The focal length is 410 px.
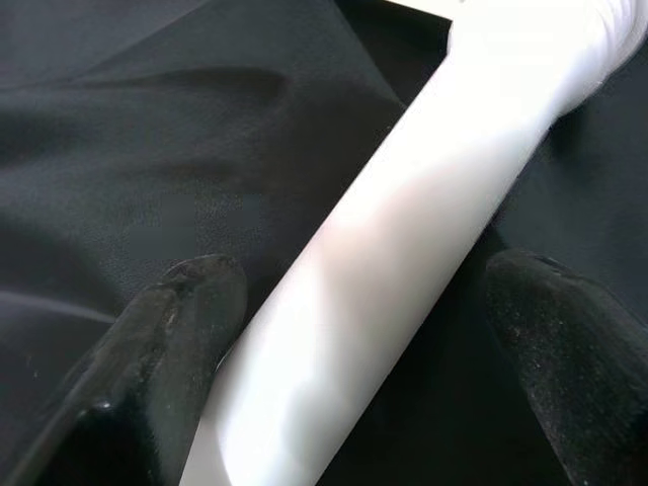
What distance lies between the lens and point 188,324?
70 millimetres

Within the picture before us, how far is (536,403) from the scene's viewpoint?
0.080 metres

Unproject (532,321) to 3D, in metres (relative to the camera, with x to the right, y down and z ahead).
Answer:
(0.040, 0.015, 0.080)

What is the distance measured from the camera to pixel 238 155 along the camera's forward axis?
0.143m

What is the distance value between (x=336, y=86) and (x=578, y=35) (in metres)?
0.078

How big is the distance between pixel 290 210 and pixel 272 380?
5.6 cm

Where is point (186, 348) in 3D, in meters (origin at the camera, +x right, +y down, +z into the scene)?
(-0.024, 0.018, 0.070)

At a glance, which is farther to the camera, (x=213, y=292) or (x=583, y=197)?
(x=583, y=197)

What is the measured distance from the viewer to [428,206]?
0.319ft

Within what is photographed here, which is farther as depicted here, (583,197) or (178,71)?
(178,71)

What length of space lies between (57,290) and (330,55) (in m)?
0.129

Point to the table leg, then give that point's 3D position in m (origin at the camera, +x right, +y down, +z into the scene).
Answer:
[405,233], at (0.018, -0.002, 0.096)

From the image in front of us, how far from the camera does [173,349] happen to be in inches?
2.54

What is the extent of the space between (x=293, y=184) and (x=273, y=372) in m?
0.064

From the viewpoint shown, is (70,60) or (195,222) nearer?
(195,222)

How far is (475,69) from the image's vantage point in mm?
107

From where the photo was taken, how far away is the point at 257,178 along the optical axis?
136mm

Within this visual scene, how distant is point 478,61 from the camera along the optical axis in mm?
108
